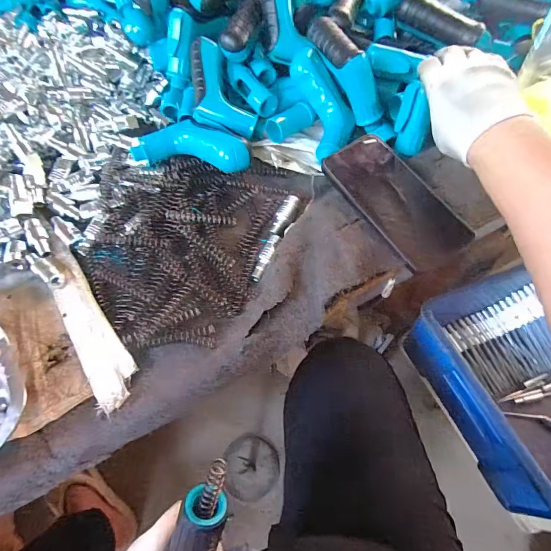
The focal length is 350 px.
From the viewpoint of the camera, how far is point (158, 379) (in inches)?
13.02

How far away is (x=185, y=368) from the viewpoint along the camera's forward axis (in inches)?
13.17

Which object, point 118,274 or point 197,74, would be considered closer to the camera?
point 118,274

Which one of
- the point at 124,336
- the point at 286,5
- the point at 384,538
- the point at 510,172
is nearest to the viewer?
the point at 510,172

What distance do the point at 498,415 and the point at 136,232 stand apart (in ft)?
1.639

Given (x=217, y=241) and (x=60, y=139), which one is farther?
(x=60, y=139)

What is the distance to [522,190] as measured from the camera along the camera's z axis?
0.895 feet

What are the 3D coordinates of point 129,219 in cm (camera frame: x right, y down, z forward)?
(-16.4, -6.3, 39.4)

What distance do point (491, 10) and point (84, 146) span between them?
2.021 feet

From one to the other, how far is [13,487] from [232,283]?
0.256 m

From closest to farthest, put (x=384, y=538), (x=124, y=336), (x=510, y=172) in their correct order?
1. (x=510, y=172)
2. (x=124, y=336)
3. (x=384, y=538)

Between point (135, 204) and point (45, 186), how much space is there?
4.97 inches

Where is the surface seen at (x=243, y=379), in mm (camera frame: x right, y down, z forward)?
(-79, 259, 874)

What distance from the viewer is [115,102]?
49.7cm

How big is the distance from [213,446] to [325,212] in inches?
26.96

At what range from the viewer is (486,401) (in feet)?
1.513

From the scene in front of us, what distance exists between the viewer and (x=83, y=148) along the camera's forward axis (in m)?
0.460

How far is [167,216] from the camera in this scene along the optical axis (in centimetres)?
39.2

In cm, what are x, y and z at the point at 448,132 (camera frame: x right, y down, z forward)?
(16.1, -13.2, 32.5)

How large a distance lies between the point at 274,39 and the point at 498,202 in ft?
1.124

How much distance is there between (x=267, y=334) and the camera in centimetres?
34.2

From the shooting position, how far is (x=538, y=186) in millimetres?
264
